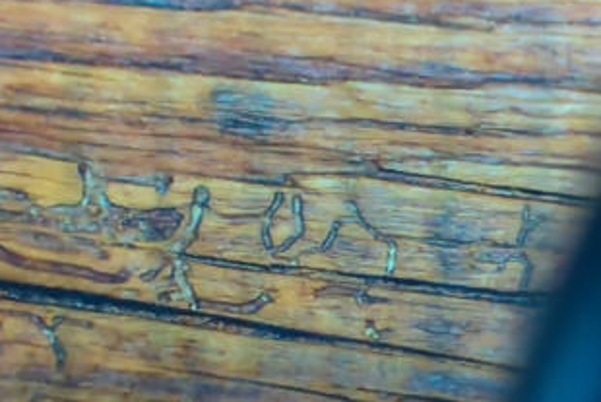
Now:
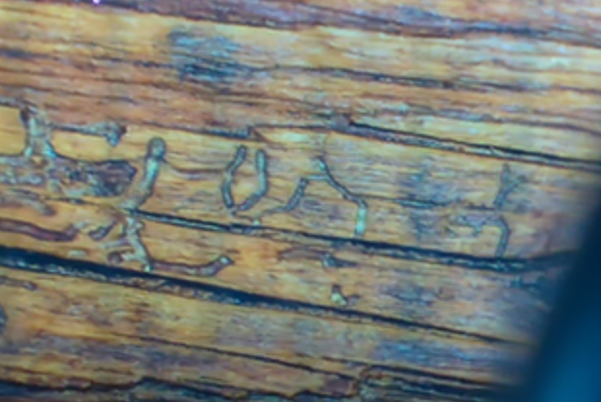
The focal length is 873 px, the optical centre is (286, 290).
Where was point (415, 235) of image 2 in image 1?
[443, 272]
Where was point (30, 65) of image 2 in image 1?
[86, 123]
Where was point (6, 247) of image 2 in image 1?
[66, 289]
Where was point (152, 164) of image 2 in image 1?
[197, 210]
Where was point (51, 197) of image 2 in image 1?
[106, 242]
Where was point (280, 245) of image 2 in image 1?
[316, 283]
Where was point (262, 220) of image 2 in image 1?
[299, 260]
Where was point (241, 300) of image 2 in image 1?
[281, 335]
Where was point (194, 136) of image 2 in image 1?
[235, 184]
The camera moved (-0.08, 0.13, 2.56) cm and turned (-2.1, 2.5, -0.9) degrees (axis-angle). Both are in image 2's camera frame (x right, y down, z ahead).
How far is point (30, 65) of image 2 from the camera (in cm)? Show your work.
Match in image 1: (86, 123)
Lens distortion: small
Corrected for the turn = (86, 123) rotated by (2.1, -2.5, 0.9) degrees = (47, 84)
Disparity in y = 84 - 65 = 19 px
Pixels from centre = 84 - 290 = -206 px
Depth = (focal length * move down - pixels from centre * move ahead) / disparity = (873 * 0.13 - (-206) * 2.56) / 19 = (113.49 - (-527.36)) / 19 = 640.85 / 19 = 33.7 cm
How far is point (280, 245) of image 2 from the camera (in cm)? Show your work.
Match in image 1: (316, 283)
Lens distortion: small
Corrected for the turn = (316, 283) rotated by (2.1, -2.5, 0.9) degrees = (278, 251)
Disparity in y = 251 - 245 = 6 px, too small to triangulate
Depth: about 34.4 cm
